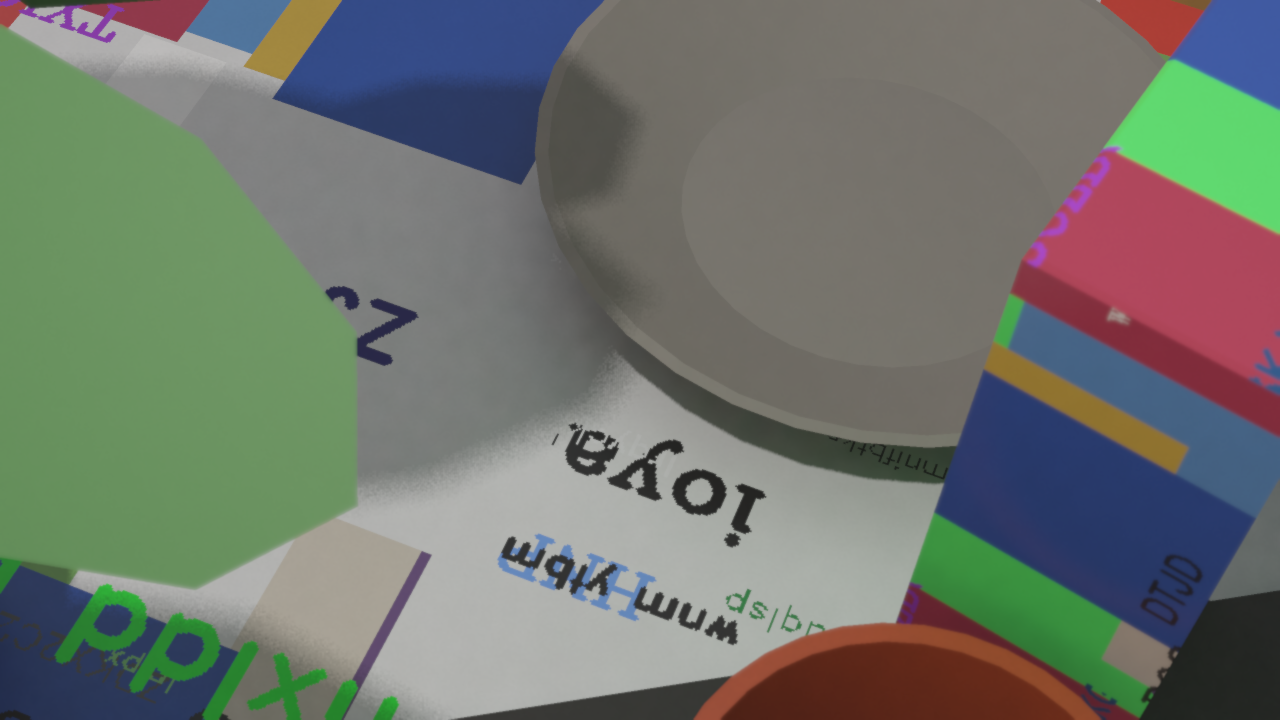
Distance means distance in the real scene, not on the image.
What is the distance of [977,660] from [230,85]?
273 millimetres

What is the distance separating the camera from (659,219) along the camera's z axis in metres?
0.467

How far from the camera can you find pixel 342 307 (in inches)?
17.88

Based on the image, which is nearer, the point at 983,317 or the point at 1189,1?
the point at 983,317

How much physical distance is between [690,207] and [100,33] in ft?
0.496

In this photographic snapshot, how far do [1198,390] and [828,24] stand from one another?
276mm

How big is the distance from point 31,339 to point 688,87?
0.997ft

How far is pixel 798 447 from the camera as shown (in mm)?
440

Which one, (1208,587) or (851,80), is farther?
(851,80)

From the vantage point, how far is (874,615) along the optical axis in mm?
417

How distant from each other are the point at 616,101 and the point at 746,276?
5.2 centimetres

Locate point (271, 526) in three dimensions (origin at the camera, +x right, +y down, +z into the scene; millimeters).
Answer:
(-35, 16, 197)

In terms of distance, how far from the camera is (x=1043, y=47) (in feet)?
1.631

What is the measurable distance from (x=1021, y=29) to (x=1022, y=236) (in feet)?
0.188

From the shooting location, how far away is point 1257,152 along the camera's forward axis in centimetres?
25.6

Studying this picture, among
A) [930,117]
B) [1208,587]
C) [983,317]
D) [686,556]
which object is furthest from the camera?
[930,117]

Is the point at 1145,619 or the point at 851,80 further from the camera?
the point at 851,80

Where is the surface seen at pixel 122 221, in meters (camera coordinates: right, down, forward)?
(-0.051, -0.014, 0.203)

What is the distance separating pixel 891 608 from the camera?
41.8cm

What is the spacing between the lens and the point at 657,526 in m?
0.426

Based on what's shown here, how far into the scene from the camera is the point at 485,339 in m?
0.452

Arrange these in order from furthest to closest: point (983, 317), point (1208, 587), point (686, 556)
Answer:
point (983, 317)
point (686, 556)
point (1208, 587)

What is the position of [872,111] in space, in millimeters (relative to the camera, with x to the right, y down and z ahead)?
(56, -60, 496)
